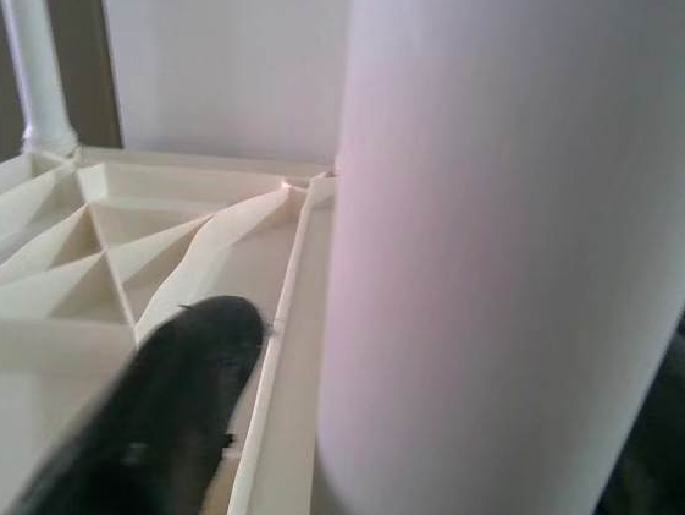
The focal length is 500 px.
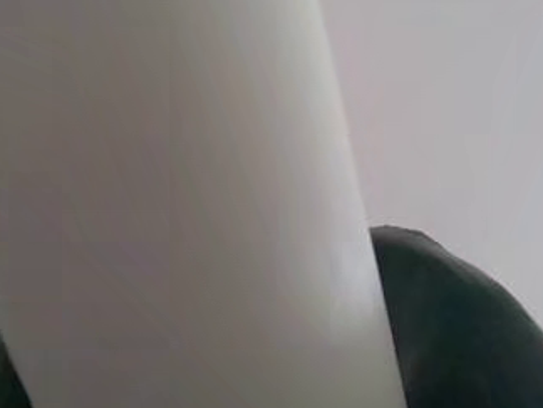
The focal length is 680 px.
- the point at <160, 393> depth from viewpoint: 5.8 cm
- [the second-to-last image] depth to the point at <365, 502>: 6.2 cm
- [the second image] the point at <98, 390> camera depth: 5.8 cm
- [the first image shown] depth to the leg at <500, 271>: 5.3 cm
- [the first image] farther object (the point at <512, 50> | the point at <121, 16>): the point at <121, 16>
